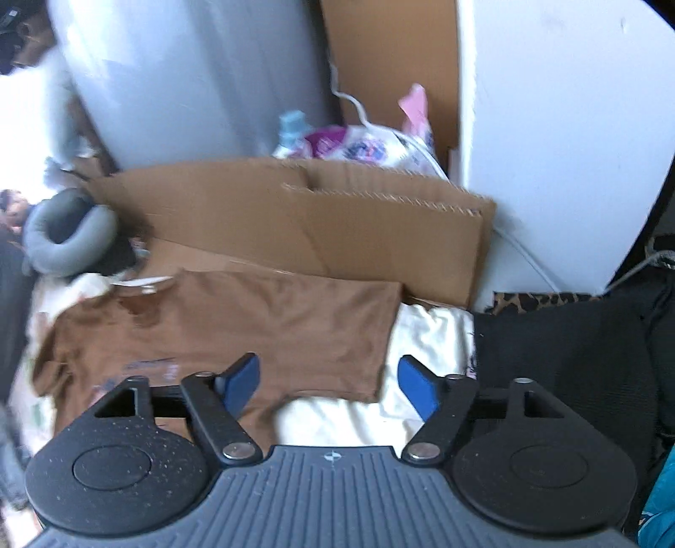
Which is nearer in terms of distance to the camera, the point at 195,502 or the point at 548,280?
the point at 195,502

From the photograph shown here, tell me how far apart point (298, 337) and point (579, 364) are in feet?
1.23

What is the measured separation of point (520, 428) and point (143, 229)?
33.75 inches

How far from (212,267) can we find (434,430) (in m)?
0.61

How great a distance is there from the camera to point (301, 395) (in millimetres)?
399

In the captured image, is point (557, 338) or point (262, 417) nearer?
point (557, 338)

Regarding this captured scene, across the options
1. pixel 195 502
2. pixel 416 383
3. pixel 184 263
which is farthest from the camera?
pixel 184 263

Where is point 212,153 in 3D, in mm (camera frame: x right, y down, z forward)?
(-207, -226, 476)

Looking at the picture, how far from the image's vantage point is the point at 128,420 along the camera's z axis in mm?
60

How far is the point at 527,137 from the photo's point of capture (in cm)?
24.0

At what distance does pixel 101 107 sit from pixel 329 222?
56.3cm

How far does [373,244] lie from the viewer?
1.324ft

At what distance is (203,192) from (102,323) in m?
0.38

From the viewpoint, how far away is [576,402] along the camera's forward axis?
22.4 cm

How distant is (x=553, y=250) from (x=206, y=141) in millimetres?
543

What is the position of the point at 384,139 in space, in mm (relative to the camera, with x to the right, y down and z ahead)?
(66, -190, 376)

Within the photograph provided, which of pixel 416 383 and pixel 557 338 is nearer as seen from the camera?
pixel 416 383

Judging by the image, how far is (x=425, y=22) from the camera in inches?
15.32

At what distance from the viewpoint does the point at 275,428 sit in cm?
37.9

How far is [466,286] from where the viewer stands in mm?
401

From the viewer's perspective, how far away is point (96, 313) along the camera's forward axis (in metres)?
0.54

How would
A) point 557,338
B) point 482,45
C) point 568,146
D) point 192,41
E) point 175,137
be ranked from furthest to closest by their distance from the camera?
point 175,137, point 192,41, point 557,338, point 568,146, point 482,45

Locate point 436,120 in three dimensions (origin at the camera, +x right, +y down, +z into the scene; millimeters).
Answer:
(203, -324, 534)
